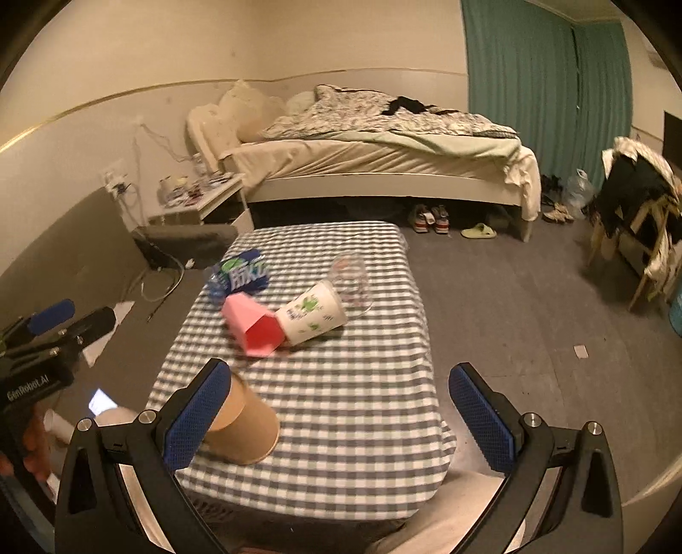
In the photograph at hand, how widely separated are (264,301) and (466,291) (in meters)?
1.001

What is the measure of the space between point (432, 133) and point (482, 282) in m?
0.832

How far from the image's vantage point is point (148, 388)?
1.705ft

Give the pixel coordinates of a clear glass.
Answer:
(352,279)

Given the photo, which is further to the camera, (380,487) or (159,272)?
(159,272)

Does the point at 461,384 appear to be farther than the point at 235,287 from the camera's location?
No

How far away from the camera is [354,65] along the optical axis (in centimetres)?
198.2

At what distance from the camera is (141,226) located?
957 mm

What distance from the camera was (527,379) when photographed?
75.2 centimetres

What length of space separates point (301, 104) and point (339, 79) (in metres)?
0.965

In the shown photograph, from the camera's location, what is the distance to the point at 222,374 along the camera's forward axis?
97mm

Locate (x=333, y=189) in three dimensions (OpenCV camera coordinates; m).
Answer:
(-0.039, -0.549, 1.427)

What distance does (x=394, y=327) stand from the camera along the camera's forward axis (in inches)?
14.49

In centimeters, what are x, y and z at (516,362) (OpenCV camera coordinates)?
(67.5, 29.1, 81.6)

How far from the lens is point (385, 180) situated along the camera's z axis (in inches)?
52.97

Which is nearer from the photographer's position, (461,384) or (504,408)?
(504,408)

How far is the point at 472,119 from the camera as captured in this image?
1504 mm

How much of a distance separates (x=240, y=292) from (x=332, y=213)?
144.6 centimetres
